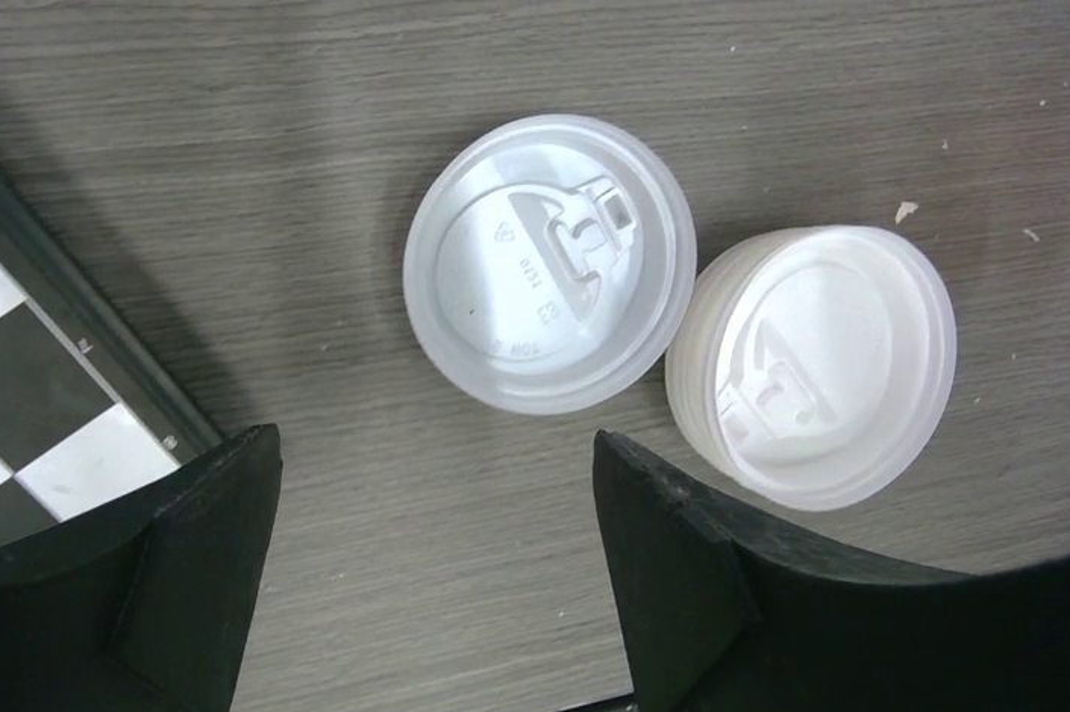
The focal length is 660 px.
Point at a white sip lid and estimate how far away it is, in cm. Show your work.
Position in the image: (550, 246)
Edges: (443, 373), (658, 158)
Apparent size = √((658 - 443)² + (373 - 158)²) = 304 px
Physical size ≈ 9.3 cm
Distance from the camera = focal length · physical size / apparent size = 660 · 9.3 / 304 = 20.2 cm
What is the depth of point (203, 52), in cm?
18.4
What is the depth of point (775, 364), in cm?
21.0
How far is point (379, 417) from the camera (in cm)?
22.2
